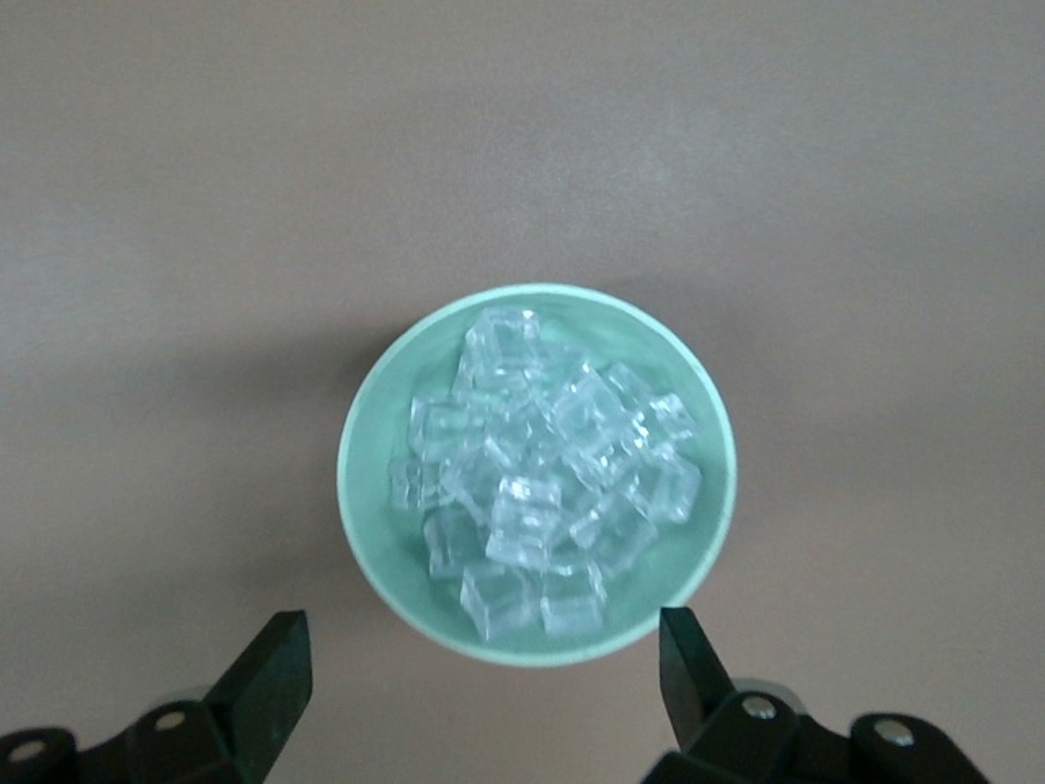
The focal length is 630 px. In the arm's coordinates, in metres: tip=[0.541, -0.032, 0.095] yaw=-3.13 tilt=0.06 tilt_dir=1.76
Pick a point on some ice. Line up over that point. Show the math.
Ice: pixel (498, 595)
Going straight down, the gripper lands at: (492, 527)
Error right in the image: about 0.003 m
Error up in the image: about -0.027 m
Image right, in the arm's axes = (cos(yaw), sin(yaw)) = (cos(-3.13), sin(-3.13)) = (-1.000, -0.012)
Image up, in the arm's axes = (-sin(yaw), cos(yaw)) = (0.012, -1.000)
Move = error right * image right + error up * image up = 0.003 * (-1.000, -0.012) + (-0.027) * (0.012, -1.000) = (-0.003, 0.027) m
New position = tip + move = (0.541, -0.032) + (-0.003, 0.027) = (0.538, -0.005) m
Length of the move = sqrt((-0.003)^2 + 0.027^2) = 0.027 m
Lined up before moving (within 0.02 m)? 0.027 >= 0.02, so no
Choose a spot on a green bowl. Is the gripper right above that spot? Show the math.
Green bowl: pixel (611, 327)
Going straight down, the gripper lands at: (492, 527)
Error right in the image: about 0.042 m
Error up in the image: about 0.072 m
Image right, in the arm's axes = (cos(yaw), sin(yaw)) = (cos(-3.13), sin(-3.13)) = (-1.000, -0.012)
Image up, in the arm's axes = (-sin(yaw), cos(yaw)) = (0.012, -1.000)
Move = error right * image right + error up * image up = 0.042 * (-1.000, -0.012) + 0.072 * (0.012, -1.000) = (-0.041, -0.073) m
New position = tip + move = (0.541, -0.032) + (-0.041, -0.073) = (0.500, -0.105) m
Length of the move = sqrt((-0.041)^2 + (-0.073)^2) = 0.084 m
Lined up (within 0.02 m)? 0.084 >= 0.02, so no
